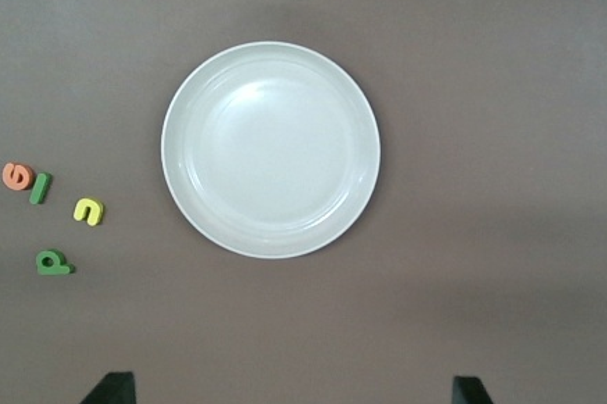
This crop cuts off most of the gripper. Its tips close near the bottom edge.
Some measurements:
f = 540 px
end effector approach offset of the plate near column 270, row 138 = 14 inches
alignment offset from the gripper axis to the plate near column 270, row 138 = 2 inches to the left; 3 inches up
